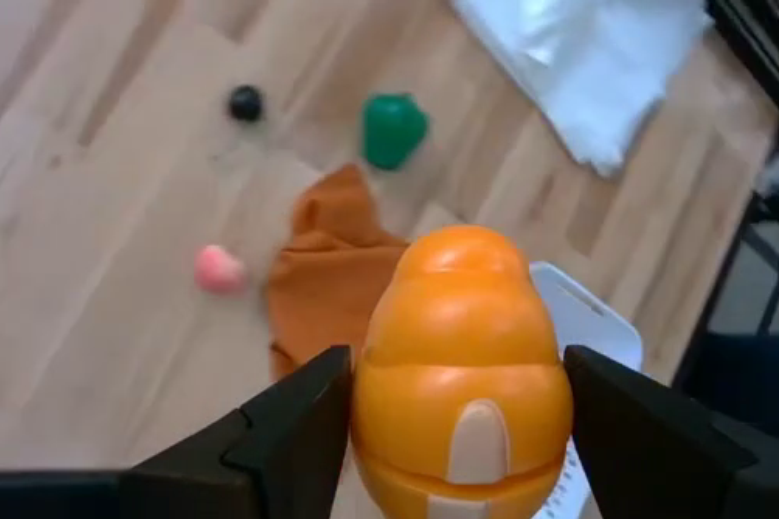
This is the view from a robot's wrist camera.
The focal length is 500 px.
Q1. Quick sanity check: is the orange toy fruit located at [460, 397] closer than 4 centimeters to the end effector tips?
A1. yes

